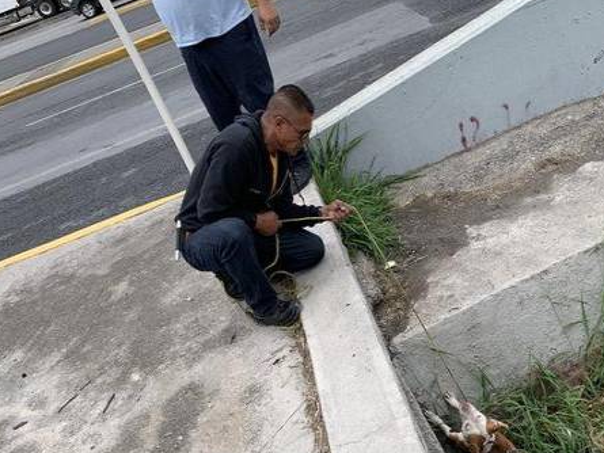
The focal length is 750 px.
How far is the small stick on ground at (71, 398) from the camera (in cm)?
312.9
